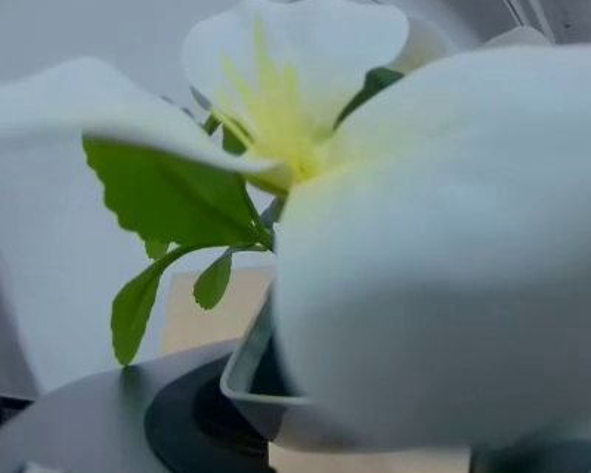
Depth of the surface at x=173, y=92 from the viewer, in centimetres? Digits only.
65.4
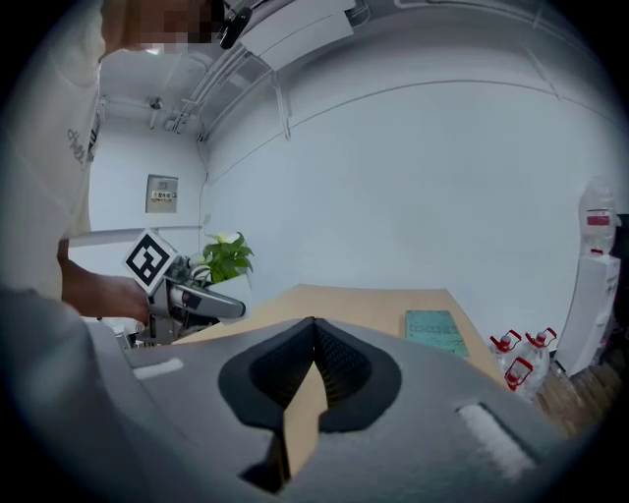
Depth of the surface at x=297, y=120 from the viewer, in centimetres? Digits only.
104.9
